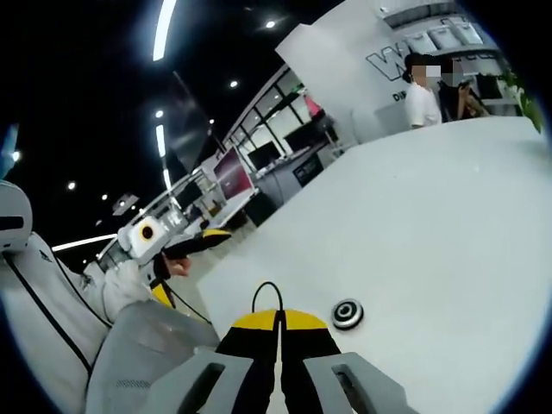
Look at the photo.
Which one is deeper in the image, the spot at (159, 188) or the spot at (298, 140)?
the spot at (159, 188)
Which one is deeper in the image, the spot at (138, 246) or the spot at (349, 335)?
the spot at (138, 246)
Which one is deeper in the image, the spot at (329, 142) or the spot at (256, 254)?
the spot at (329, 142)
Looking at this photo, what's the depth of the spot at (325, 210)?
0.521 m
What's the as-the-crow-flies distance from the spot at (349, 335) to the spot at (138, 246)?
0.337 m
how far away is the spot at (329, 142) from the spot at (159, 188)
4.590 m
